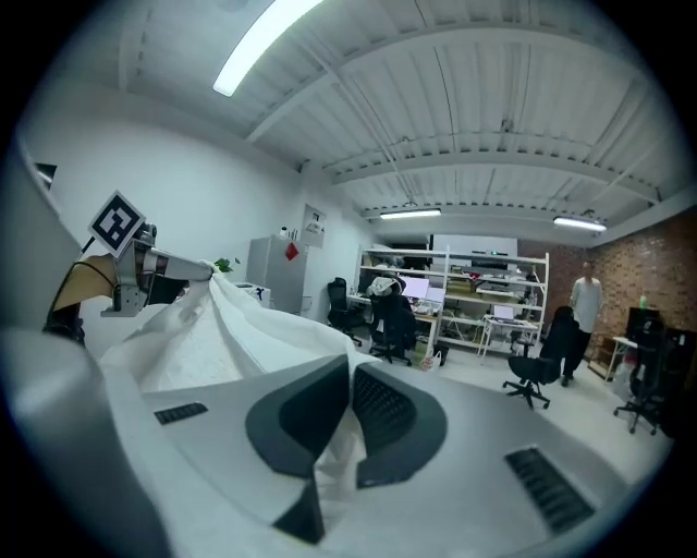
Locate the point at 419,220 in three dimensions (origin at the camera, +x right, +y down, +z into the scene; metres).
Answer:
(1.625, -1.348, 3.558)

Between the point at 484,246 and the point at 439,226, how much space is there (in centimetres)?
230.1

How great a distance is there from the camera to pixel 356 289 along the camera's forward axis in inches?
140.57

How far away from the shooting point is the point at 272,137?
1.63 metres

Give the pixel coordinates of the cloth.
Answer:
(219,339)

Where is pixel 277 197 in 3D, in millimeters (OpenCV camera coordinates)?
(-998, -1085, 1969)

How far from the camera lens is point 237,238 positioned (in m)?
1.64

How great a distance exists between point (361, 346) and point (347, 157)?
2.91 metres

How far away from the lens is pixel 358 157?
1965mm

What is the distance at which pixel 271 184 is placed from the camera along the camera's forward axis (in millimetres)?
1868

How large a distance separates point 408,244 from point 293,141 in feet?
14.06

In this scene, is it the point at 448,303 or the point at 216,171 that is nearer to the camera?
the point at 216,171

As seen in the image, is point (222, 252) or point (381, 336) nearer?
point (222, 252)

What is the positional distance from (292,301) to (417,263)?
12.878ft

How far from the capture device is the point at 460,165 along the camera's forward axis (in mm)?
1508

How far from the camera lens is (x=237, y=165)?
1454mm

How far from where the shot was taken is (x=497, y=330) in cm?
231.8

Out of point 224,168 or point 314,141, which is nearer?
point 224,168
